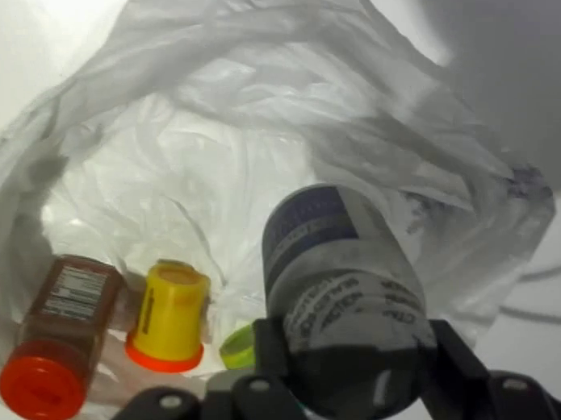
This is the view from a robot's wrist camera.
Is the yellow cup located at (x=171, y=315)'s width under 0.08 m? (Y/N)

Y

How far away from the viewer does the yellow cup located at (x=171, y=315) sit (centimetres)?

Approximately 36 cm.

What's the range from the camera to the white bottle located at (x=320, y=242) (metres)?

Depth: 0.17 m.

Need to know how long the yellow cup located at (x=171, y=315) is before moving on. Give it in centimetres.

It comes to about 7 cm.

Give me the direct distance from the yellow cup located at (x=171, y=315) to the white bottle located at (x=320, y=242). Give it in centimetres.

Somewhere around 21 cm.

